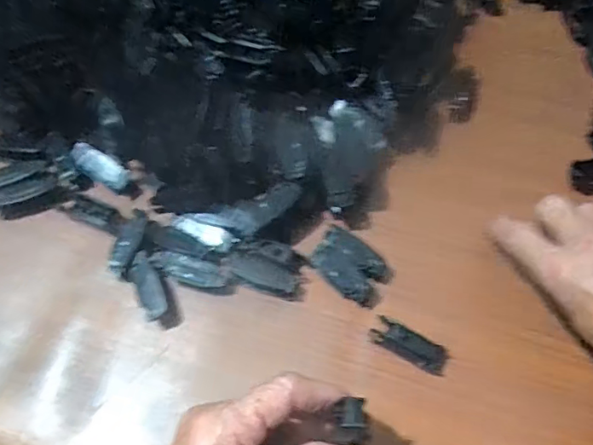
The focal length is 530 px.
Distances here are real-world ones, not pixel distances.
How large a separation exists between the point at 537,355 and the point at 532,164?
0.153m

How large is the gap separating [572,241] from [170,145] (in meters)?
0.266

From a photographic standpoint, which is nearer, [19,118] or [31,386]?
[31,386]

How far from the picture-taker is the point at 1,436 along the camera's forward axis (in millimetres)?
323

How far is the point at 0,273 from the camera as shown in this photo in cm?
37.7

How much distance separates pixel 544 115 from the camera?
0.439 meters

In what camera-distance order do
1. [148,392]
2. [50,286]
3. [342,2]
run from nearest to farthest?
[148,392]
[50,286]
[342,2]

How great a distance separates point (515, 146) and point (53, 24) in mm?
365

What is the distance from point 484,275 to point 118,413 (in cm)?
26.0

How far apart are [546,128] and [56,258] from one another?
1.291 ft

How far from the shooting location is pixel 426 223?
395 millimetres

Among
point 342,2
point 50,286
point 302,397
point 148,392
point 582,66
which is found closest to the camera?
point 302,397

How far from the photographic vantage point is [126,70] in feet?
1.231

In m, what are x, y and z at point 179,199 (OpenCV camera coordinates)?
(-0.083, -0.016, 0.373)

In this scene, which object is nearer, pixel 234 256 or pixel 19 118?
pixel 234 256

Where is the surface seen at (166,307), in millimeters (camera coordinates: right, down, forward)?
(-87, 56, 352)

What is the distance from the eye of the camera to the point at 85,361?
13.43 inches

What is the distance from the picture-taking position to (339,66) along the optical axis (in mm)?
395

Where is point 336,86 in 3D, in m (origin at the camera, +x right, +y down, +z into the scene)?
(0.030, -0.101, 0.393)

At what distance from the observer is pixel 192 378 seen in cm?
34.2

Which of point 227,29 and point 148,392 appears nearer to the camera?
point 148,392

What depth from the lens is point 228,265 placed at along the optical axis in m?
0.362

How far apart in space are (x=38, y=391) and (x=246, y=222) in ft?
0.560
